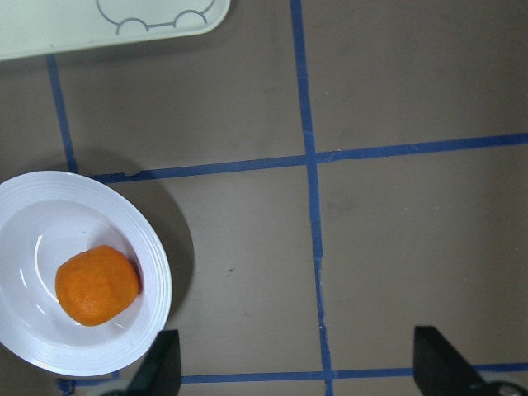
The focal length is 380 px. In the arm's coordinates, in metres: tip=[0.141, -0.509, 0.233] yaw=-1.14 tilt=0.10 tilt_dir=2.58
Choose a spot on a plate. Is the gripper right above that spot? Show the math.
Plate: at (58, 214)
Going straight down, the gripper lands at: (296, 221)
Offset right in the picture ~ -0.246 m
Offset up in the picture ~ 0.011 m
Picture right, in the arm's axes = (cos(yaw), sin(yaw)) = (cos(-1.14), sin(-1.14)) = (0.418, -0.909)
Picture up, in the arm's axes = (-sin(yaw), cos(yaw)) = (0.909, 0.418)
Move = offset right * picture right + offset up * picture up = -0.246 * (0.418, -0.909) + 0.011 * (0.909, 0.418) = (-0.093, 0.228) m
Goal = tip + move = (0.141, -0.509) + (-0.093, 0.228) = (0.048, -0.281) m
Length of the move = sqrt((-0.093)**2 + 0.228**2) = 0.246 m
Lined up (within 0.02 m)? 0.246 >= 0.02, so no
